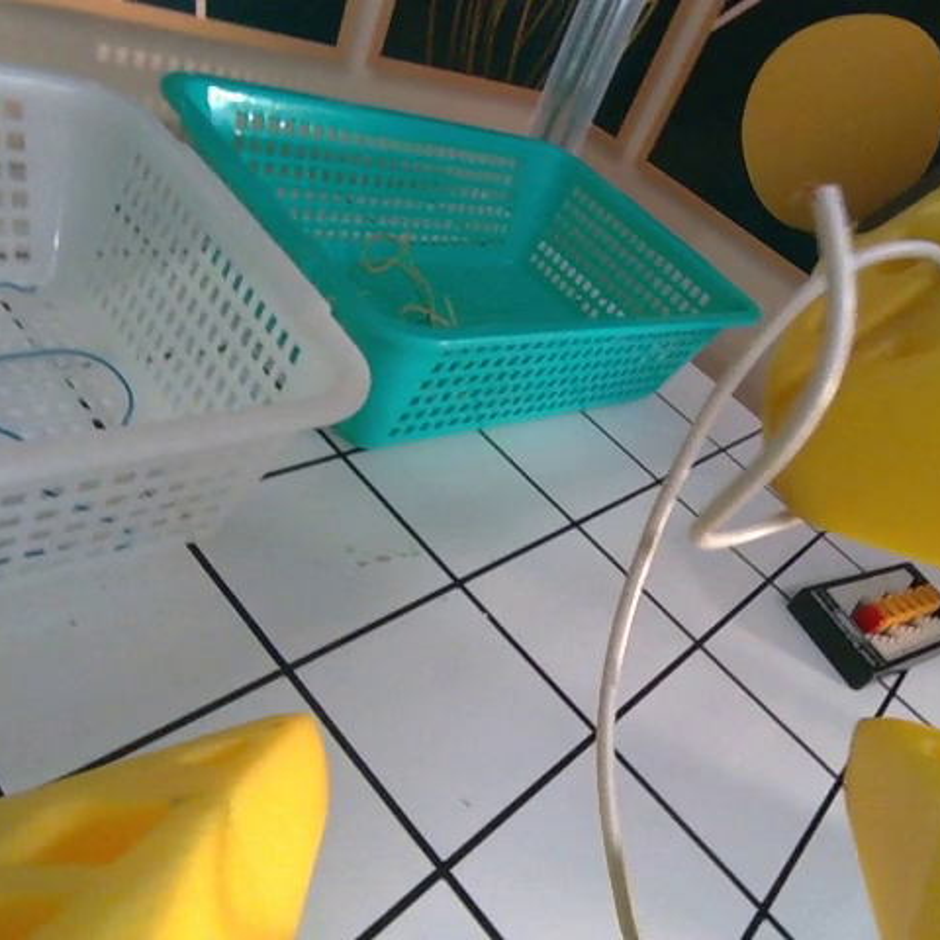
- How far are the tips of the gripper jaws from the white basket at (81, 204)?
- Roughly 42.6 cm.
